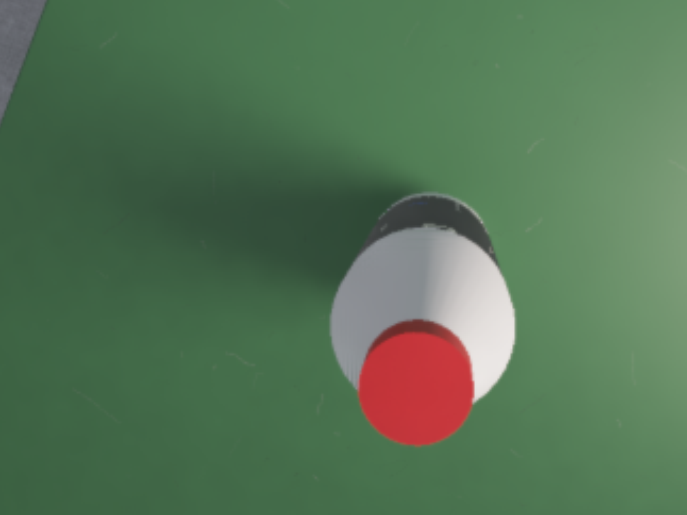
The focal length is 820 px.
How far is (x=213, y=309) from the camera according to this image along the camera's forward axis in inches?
16.73

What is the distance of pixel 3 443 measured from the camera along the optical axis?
45.2 centimetres

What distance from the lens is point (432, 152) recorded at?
39.7cm

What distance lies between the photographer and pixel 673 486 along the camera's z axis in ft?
1.35

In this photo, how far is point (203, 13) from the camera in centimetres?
39.8

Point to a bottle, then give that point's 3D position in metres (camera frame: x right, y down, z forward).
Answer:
[424,288], at (0.024, 0.009, 0.244)
